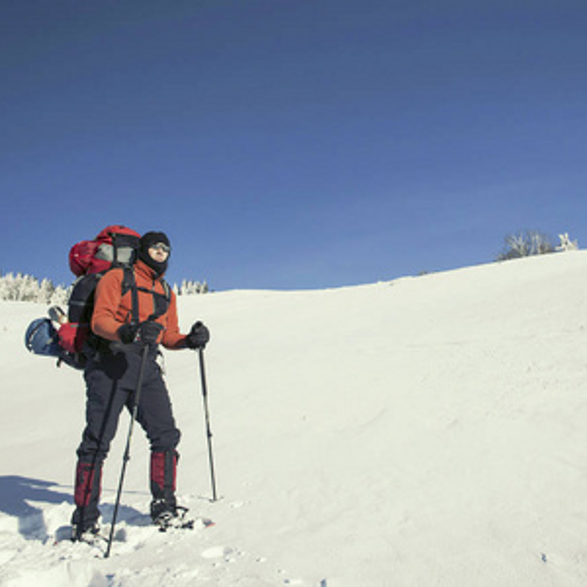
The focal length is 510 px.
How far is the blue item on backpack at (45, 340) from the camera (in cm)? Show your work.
Edges: (43, 317), (43, 356)
Actual span ~ 31.1 cm
Span in the image = 356 - 317 = 39 px
Depth = focal length * actual span / span in the image = 510 * 31.1 / 39 = 406.7 cm
